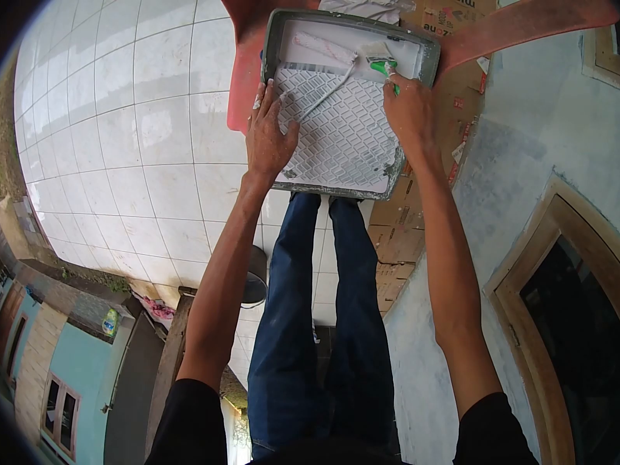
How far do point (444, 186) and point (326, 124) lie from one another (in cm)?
25.0

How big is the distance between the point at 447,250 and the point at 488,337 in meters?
0.634

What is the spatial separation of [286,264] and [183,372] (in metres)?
0.378

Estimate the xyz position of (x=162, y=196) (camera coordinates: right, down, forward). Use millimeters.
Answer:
(-731, -180, 1003)

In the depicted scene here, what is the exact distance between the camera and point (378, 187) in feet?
1.648

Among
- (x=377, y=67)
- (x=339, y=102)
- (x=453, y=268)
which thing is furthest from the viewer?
(x=339, y=102)

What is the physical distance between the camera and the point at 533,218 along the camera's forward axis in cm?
46.9

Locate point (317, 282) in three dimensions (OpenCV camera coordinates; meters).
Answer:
(0.044, 0.291, 1.369)

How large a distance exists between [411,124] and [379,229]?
0.890 m

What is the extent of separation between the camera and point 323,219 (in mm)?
1124

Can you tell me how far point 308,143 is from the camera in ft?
1.446

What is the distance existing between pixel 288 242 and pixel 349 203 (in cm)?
34.5

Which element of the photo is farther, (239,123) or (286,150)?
(239,123)

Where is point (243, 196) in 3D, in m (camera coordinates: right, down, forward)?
(-0.097, -0.052, 0.336)

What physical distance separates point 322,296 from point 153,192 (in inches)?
44.52

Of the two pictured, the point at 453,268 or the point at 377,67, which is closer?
the point at 453,268

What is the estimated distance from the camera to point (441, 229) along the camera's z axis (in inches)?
10.65

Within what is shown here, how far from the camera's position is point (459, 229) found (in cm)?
26.5

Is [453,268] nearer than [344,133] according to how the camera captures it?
Yes

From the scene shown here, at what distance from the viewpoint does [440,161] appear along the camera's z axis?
0.887 feet

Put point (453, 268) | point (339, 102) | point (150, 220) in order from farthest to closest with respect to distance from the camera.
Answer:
point (150, 220), point (339, 102), point (453, 268)

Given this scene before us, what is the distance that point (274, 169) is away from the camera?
34.6 cm

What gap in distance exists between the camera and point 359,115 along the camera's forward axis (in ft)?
1.321
